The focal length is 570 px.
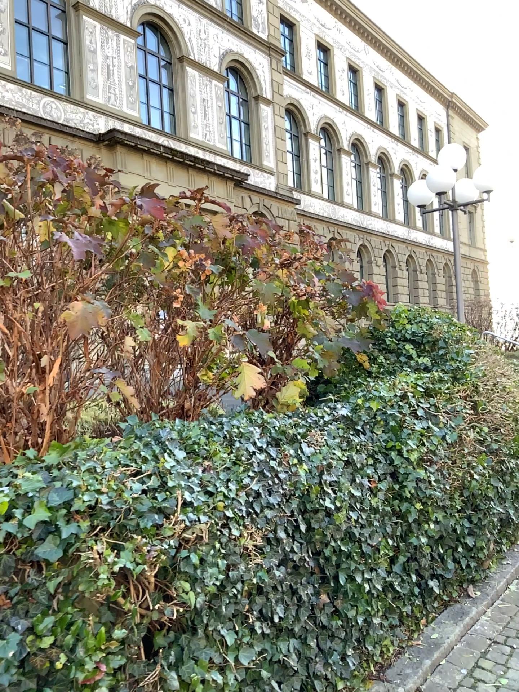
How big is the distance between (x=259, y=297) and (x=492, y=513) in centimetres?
230

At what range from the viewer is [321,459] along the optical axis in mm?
2785

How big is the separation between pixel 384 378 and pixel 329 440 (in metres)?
1.04

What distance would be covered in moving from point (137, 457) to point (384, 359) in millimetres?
2645

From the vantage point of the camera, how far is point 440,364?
14.0ft

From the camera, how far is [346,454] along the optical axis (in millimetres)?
2949

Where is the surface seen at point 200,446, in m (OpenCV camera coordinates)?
(-0.24, 0.45, 2.39)

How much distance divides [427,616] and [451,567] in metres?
0.43

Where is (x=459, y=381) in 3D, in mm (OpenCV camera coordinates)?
(1458, 310, 4164)

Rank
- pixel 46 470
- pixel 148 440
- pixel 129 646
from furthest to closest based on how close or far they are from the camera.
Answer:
pixel 148 440, pixel 46 470, pixel 129 646

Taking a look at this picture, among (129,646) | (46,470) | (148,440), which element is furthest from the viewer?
(148,440)

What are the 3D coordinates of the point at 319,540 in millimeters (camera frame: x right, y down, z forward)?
(271, 904, 2568)

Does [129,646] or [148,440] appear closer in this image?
[129,646]

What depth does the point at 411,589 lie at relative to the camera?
3139 mm

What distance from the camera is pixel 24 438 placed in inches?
106

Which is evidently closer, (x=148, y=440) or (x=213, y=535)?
(x=213, y=535)

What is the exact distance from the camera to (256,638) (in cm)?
212

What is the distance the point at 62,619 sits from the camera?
1.60 metres

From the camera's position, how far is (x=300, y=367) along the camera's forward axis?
3.46 metres

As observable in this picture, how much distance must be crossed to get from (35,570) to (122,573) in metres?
0.24

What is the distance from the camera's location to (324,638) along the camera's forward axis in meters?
2.52

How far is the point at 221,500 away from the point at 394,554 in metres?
1.37
